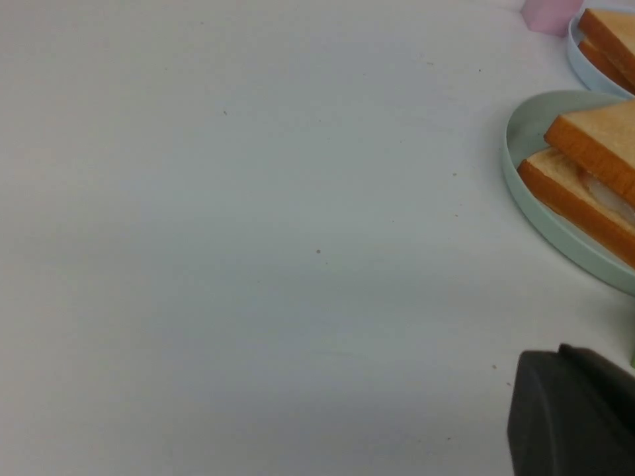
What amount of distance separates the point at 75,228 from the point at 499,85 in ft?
1.034

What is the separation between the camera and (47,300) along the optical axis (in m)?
0.241

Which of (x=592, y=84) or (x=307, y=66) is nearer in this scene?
(x=307, y=66)

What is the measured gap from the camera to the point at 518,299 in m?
0.293

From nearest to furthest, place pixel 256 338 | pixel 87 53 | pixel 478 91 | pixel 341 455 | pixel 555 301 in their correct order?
pixel 341 455, pixel 256 338, pixel 555 301, pixel 87 53, pixel 478 91

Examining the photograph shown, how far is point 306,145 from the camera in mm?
345

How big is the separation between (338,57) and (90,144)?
190 millimetres

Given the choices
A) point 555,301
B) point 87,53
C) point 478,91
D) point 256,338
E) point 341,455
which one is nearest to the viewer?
point 341,455

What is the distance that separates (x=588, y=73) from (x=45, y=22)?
0.384 meters

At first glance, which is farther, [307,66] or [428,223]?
[307,66]

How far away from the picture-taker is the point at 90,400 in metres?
0.216

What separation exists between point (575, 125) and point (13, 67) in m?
0.314

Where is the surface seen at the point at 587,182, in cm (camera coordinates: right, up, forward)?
(15.2, 3.1, 33.6)

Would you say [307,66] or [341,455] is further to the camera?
[307,66]

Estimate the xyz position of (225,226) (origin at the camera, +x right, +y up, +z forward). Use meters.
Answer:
(-0.044, 0.006, 0.288)

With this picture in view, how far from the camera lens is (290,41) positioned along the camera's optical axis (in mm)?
425

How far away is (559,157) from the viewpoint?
0.347 metres

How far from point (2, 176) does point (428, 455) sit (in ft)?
0.746

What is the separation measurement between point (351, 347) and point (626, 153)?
0.188 metres

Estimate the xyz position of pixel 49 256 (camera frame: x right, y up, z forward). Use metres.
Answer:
(-0.114, -0.008, 0.256)

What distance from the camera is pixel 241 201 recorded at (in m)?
0.302

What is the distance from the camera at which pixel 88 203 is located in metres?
0.282

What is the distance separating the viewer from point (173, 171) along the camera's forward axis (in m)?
0.308
